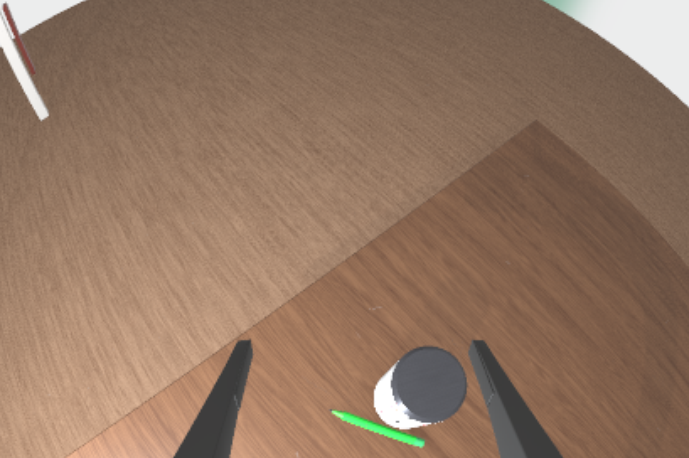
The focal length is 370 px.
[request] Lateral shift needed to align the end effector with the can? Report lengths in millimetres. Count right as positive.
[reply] 65
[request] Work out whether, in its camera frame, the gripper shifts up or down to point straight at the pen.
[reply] down
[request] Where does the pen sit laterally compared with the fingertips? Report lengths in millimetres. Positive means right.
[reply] 36
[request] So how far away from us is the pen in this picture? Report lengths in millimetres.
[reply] 376
